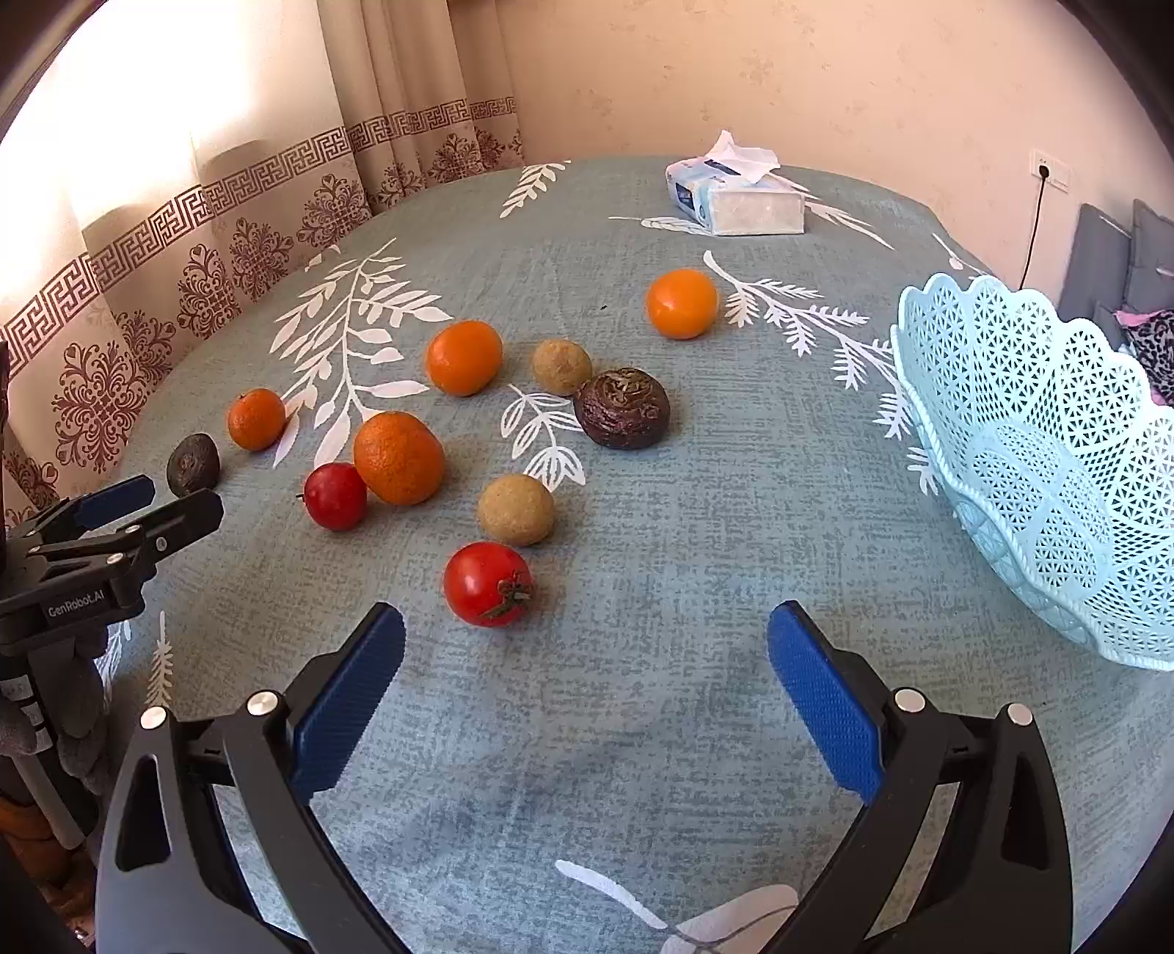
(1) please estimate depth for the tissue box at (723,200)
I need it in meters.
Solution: About 0.30 meters from the camera.
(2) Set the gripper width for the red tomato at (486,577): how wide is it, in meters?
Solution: Approximately 0.03 meters.
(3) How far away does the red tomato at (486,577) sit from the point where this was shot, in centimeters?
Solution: About 13 centimeters from the camera.
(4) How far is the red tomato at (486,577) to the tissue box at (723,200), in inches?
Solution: Around 13 inches, point to point.
